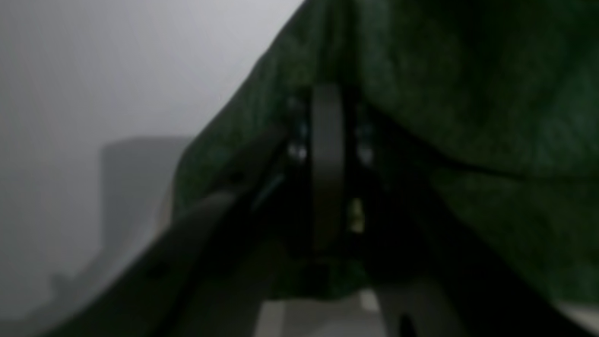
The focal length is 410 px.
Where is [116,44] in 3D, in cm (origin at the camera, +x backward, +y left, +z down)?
(-14.6, 6.4, -4.4)

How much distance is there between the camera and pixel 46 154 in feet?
0.51

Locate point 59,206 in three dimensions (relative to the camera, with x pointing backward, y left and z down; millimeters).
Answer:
(-157, 87, 13)

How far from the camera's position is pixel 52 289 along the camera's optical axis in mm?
163

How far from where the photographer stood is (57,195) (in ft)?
0.51

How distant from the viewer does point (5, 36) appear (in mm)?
149

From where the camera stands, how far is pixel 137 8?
0.471ft

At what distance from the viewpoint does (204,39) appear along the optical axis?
143 millimetres

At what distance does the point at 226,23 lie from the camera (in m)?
0.14

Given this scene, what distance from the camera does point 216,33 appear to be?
14.3cm

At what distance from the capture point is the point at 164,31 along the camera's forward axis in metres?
0.14
